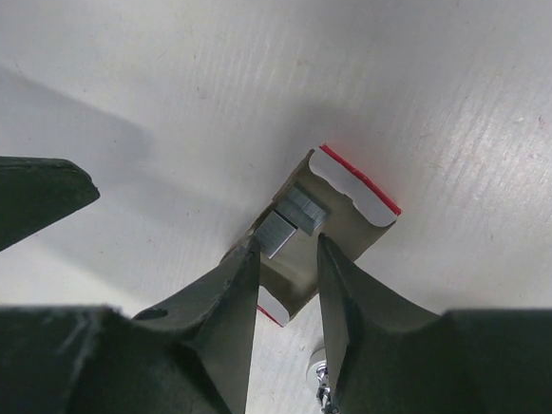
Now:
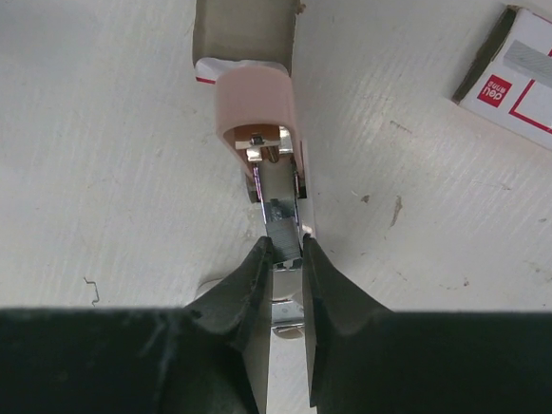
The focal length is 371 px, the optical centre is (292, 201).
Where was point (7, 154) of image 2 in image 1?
hidden
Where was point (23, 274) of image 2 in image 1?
out of view
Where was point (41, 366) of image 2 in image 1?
on the gripper
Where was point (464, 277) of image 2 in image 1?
out of view
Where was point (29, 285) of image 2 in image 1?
out of view
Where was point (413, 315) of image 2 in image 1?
on the gripper
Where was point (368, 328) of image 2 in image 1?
on the gripper
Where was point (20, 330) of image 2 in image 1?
on the gripper
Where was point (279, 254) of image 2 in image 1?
moved
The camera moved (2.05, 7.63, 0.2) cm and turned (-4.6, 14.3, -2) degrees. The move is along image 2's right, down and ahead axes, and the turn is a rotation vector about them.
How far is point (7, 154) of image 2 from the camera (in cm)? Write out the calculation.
Same point in image 1: hidden, so can't triangulate
Depth by eye ≈ 17.3 cm
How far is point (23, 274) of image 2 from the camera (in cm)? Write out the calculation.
Same point in image 1: out of view, so can't triangulate
Depth by eye ≈ 19.8 cm
